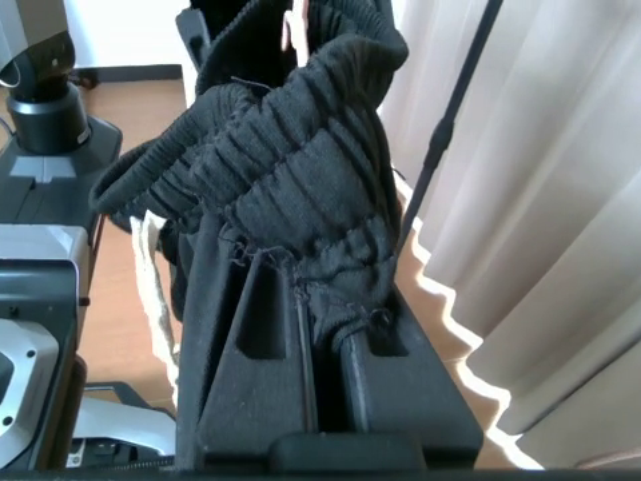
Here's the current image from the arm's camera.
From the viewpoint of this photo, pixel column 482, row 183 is 117.2 cm away.
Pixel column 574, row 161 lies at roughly 91.1 cm from the camera.
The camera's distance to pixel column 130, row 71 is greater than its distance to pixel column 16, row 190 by 170.9 cm.
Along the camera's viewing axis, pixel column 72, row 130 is 50.4 cm out.
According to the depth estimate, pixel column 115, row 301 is 129.0 cm from the camera.
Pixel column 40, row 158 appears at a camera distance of 49.6 cm.
